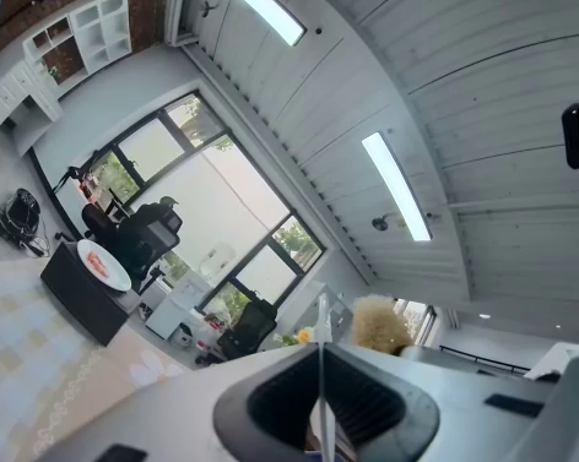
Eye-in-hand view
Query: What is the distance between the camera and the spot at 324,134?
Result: 210 cm
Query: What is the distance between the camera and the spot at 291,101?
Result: 207 cm
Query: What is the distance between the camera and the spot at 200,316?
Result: 216 cm
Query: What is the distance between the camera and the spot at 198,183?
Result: 260 cm
